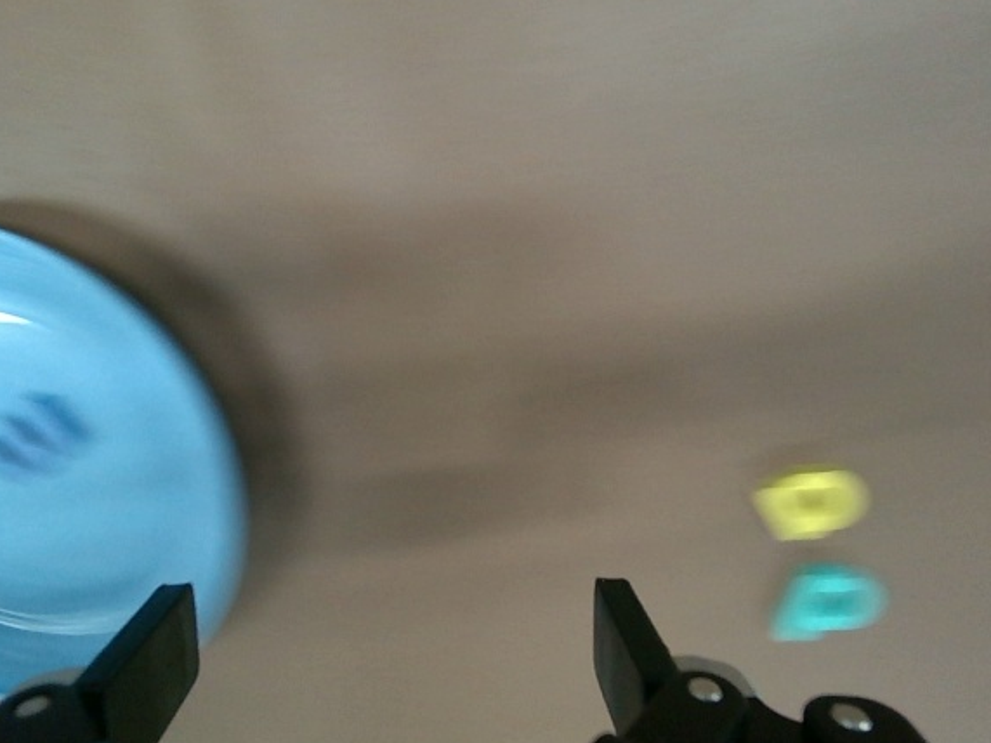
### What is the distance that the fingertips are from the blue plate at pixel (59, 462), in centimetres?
Approx. 16.7 cm

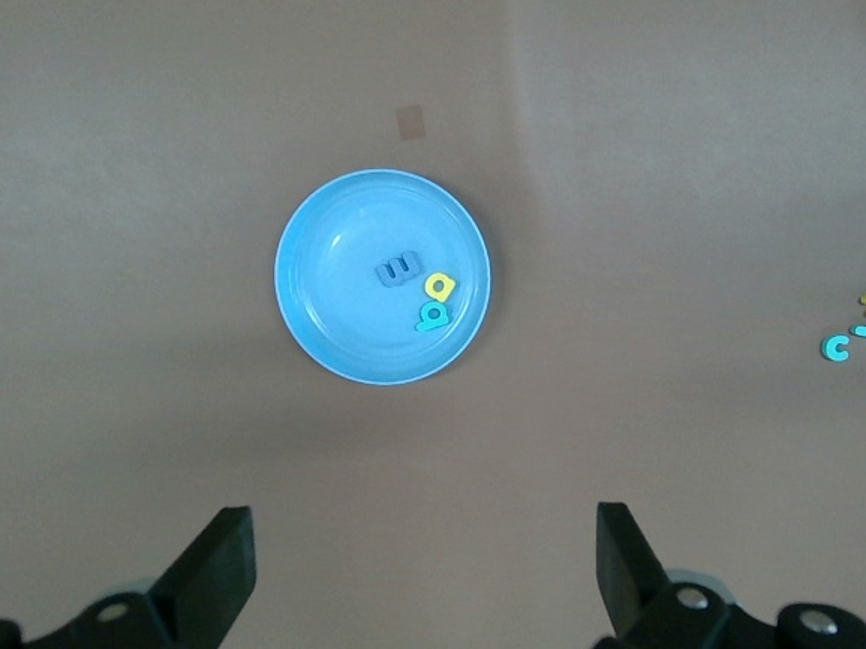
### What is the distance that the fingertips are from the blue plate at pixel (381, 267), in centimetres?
Approx. 40.0 cm

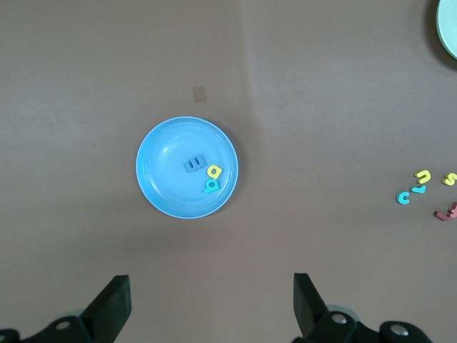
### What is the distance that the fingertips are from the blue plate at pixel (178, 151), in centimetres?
Approx. 41.1 cm

